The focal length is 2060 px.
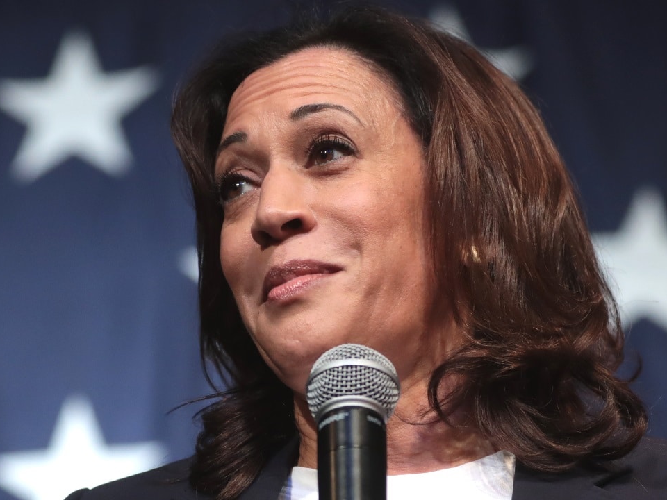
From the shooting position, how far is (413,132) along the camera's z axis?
364 centimetres

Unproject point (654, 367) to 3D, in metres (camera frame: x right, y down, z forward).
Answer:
(0.70, 0.26, 4.48)

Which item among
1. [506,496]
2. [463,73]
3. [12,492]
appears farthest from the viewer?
[12,492]

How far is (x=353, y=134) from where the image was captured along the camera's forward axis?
348 cm

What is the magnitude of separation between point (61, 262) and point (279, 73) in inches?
47.1

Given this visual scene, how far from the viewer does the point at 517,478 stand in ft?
10.7

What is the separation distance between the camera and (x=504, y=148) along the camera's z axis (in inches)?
146

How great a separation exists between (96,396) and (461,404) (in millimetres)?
1397

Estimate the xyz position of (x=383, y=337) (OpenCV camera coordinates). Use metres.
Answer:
(0.08, 0.14, 3.32)

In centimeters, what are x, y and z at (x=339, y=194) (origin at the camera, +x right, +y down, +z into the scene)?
(1, -9, 332)

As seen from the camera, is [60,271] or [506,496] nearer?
[506,496]

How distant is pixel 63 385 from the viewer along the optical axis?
4652mm

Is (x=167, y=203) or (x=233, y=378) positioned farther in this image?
(x=167, y=203)

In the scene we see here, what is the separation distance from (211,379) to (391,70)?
1027mm

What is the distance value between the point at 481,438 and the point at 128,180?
170cm

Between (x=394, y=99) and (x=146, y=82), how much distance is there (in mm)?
1455

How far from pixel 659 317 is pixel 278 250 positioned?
1.50 metres

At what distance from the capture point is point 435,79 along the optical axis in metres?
3.75

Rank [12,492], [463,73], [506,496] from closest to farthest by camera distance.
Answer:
[506,496], [463,73], [12,492]

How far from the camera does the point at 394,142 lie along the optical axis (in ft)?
11.6

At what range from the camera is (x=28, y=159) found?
498 centimetres

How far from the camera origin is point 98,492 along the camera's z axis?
3.75m
